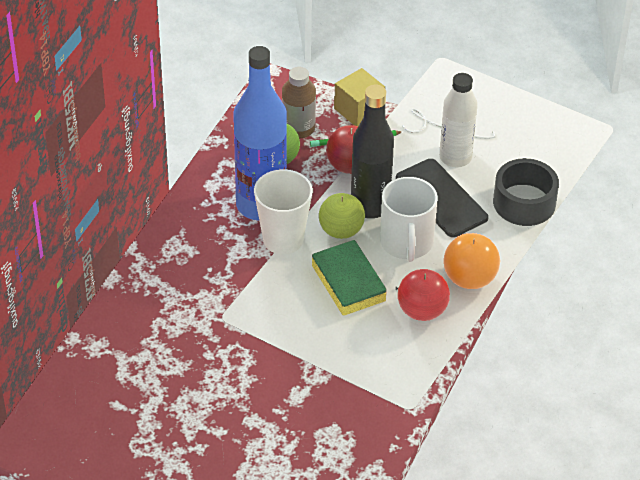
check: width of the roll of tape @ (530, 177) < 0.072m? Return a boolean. False
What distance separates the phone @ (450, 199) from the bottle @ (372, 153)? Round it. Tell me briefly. Around 0.2m.
